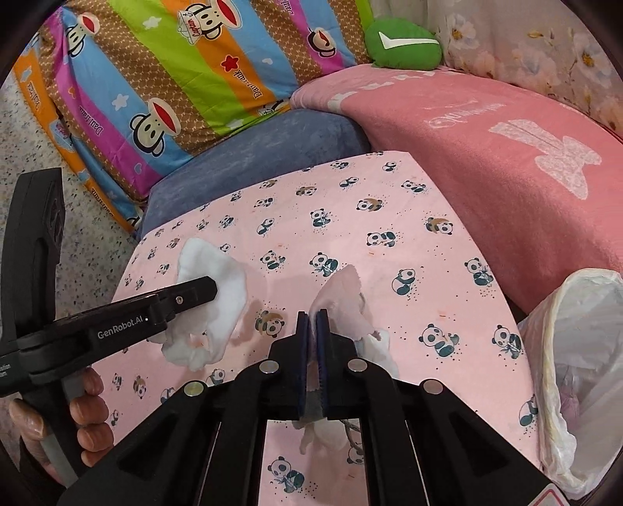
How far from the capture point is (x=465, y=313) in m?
0.190

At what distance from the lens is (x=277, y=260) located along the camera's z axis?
0.998ft

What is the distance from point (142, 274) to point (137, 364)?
21.5 cm

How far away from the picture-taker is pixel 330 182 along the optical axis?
0.381 metres

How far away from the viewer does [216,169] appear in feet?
2.068

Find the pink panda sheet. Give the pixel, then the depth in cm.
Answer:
(389,241), 27.0 cm

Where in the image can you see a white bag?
(584, 350)

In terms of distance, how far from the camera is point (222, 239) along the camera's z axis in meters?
0.373

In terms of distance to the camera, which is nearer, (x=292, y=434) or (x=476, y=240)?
(x=292, y=434)

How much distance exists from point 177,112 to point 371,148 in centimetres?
68.9

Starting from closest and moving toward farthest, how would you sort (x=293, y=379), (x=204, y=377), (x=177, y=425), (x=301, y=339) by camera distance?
1. (x=177, y=425)
2. (x=293, y=379)
3. (x=301, y=339)
4. (x=204, y=377)

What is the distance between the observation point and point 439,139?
13.42 inches

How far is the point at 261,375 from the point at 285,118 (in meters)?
0.906

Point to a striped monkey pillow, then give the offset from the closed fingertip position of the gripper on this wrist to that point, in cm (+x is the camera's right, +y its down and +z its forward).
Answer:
[175,78], offset (-47.0, -66.5, 41.2)

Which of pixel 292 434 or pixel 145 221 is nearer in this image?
pixel 292 434

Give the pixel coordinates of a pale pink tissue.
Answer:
[347, 296]

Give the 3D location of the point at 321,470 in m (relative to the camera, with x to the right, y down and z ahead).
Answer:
(0.007, 0.171, 0.144)

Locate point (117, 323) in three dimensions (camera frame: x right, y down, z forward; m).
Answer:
(-0.086, 0.027, 0.078)

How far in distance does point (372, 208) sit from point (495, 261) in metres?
0.255

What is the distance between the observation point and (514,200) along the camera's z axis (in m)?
0.252

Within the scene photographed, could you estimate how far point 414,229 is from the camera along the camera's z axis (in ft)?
0.885
